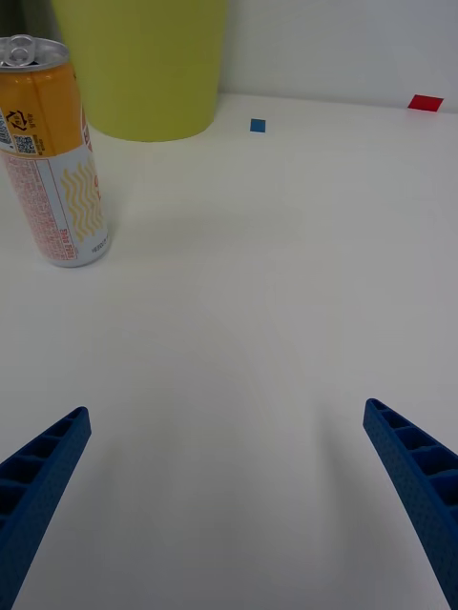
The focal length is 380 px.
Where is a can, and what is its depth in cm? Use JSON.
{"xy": [52, 158], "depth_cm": 21.0}
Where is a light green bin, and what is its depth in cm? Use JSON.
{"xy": [143, 67], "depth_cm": 36.0}
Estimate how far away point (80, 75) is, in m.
0.387
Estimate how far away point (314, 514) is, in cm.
17.7
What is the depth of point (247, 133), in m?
0.452
